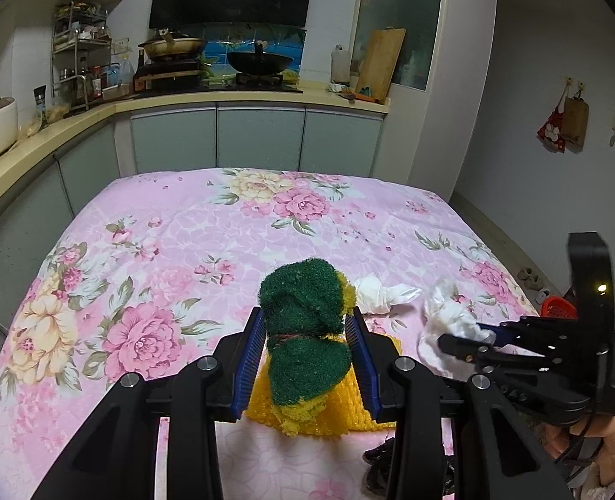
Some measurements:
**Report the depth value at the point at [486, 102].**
Approximately 1644 mm.

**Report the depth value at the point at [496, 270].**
Approximately 316 mm.

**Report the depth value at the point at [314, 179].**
Approximately 434 mm.

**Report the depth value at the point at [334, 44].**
Approximately 1229 mm.

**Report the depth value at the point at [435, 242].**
Approximately 346 mm.

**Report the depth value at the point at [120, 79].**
Approximately 882 mm.

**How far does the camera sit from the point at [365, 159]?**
About 1205 mm from the camera.

